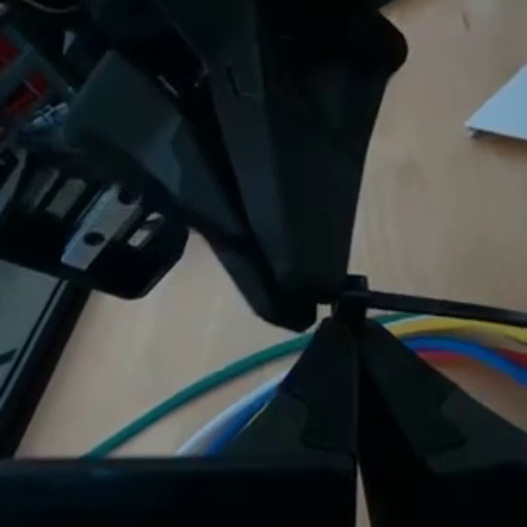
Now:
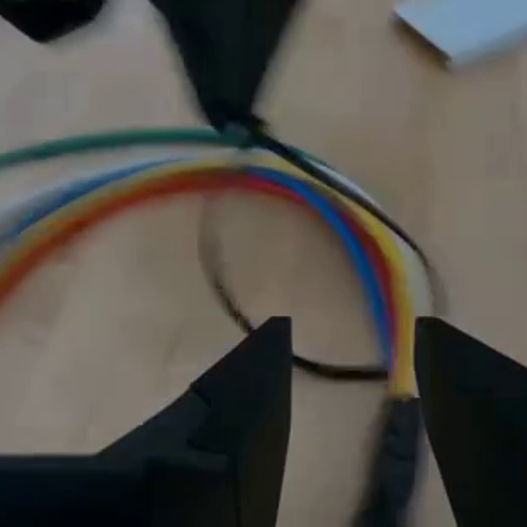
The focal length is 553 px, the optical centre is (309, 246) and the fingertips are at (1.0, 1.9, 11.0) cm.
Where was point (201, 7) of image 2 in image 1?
[248, 218]
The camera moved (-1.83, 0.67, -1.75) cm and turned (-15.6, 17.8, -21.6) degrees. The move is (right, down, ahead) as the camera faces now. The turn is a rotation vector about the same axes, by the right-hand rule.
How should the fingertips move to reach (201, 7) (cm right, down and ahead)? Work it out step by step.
In image 1: (248, 218)
Lens distortion: small
Without the rotation = (248, 218) rotated by (15.6, -17.8, 21.6) degrees = (104, -6)
Shift in x = 104 - 201 = -97 px
Pixels from centre = 104 - 309 = -205 px
Depth = (focal length × move right - pixels from centre × move ahead) / shift = (553 × (-1.83) - (-205) × (-1.75)) / (-97) = (-1011.99 - 358.75) / (-97) = -1370.74 / (-97) = 14.1 cm
Right of the camera = (x - centre x) × depth / focal length = (201 - 309) × 14.1 / 553 = -2.8 cm
Down from the camera = (y - centre y) × depth / focal length = (7 - 246) × 14.1 / 553 = -6.1 cm
Offset = (right, down, depth) - fingertips = (-2.8, -6.1, 14.1) - (1.0, 1.9, 11.0) = (-3.8, -8.0, 3.1) cm
If I closed now, would that point be between the fingertips? no
